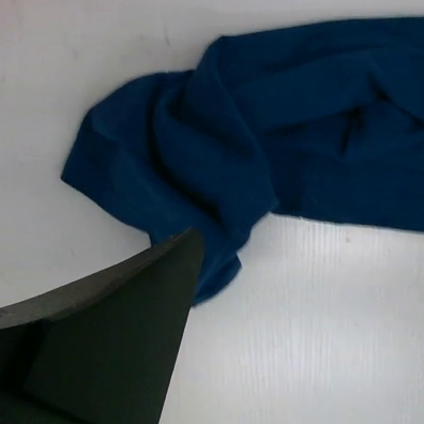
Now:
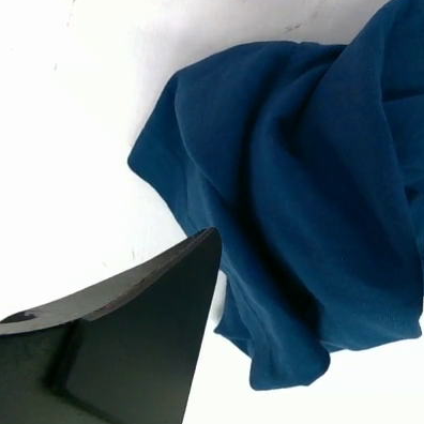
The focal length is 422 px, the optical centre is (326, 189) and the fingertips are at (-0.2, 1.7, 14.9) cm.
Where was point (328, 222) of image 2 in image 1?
[210, 146]
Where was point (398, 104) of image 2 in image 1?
[233, 88]
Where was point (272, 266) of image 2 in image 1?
[185, 193]
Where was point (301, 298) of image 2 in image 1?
[208, 205]
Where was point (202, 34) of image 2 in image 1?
[101, 86]
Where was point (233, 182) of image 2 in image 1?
[146, 148]
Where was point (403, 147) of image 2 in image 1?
[243, 111]
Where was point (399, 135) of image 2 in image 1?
[239, 104]
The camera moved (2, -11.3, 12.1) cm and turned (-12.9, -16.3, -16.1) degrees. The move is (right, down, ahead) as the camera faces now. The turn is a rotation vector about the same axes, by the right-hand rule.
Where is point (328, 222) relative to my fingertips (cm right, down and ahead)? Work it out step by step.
Match in image 1: (210, 146)
Lens distortion: small
With the camera's turn undone = (210, 146) rotated by (12.9, 16.3, 16.1) degrees = (359, 35)
Disparity in y = 35 - 222 = -187 px
Pixels from centre = 35 - 189 = -154 px
Depth = (focal length * move down - pixels from centre * move ahead) / disparity = (422 * (-11.3) - (-154) * 12.1) / (-187) = (-4768.6 - (-1863.4)) / (-187) = -2905.2 / (-187) = 15.5 cm
Right of the camera = (x - centre x) * depth / focal length = (328 - 326) * 15.5 / 422 = 0.1 cm
Down from the camera = (y - centre y) * depth / focal length = (222 - 189) * 15.5 / 422 = 1.2 cm
Offset = (right, down, depth) - fingertips = (0.1, 1.2, 15.5) - (-0.2, 1.7, 14.9) = (0.3, -0.5, 0.6) cm
Between the fingers? maybe
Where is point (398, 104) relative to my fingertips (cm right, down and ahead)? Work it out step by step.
Match in image 1: (233, 88)
Lens distortion: small
With the camera's turn undone = (233, 88) rotated by (12.9, 16.3, 16.1) degrees = (399, -24)
Disparity in y = -24 - 104 = -128 px
Pixels from centre = -24 - 189 = -213 px
Depth = (focal length * move down - pixels from centre * move ahead) / disparity = (422 * (-11.3) - (-213) * 12.1) / (-128) = (-4768.6 - (-2577.3)) / (-128) = -2191.3 / (-128) = 17.1 cm
Right of the camera = (x - centre x) * depth / focal length = (398 - 326) * 17.1 / 422 = 2.9 cm
Down from the camera = (y - centre y) * depth / focal length = (104 - 189) * 17.1 / 422 = -3.4 cm
Offset = (right, down, depth) - fingertips = (2.9, -3.4, 17.1) - (-0.2, 1.7, 14.9) = (3.1, -5.1, 2.2) cm
Between the fingers? no
